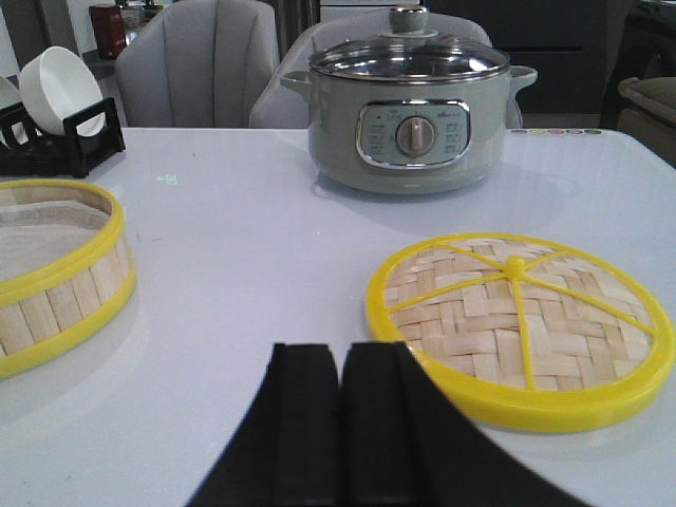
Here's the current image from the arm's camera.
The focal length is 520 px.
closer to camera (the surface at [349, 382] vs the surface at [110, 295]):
the surface at [349, 382]
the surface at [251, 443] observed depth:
8 centimetres
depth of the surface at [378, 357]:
11 centimetres
